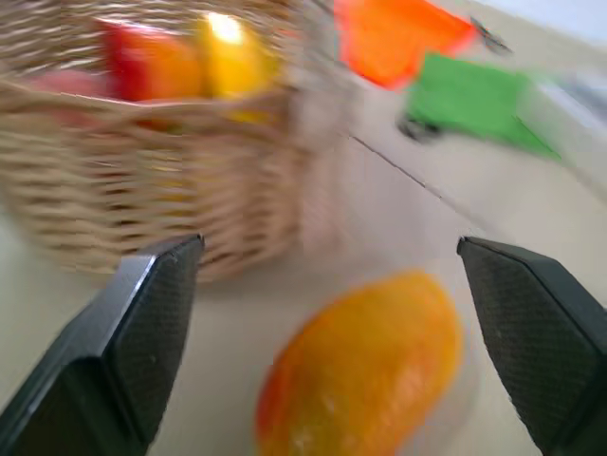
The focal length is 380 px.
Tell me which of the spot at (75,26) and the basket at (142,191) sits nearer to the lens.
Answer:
The basket at (142,191)
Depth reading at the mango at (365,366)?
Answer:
5.5 inches
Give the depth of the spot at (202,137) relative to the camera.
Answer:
5.0 inches
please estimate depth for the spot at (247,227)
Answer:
6.6 inches
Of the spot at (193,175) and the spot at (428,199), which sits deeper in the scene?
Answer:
The spot at (428,199)
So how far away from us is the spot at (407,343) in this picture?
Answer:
5.8 inches
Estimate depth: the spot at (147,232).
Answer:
6.1 inches
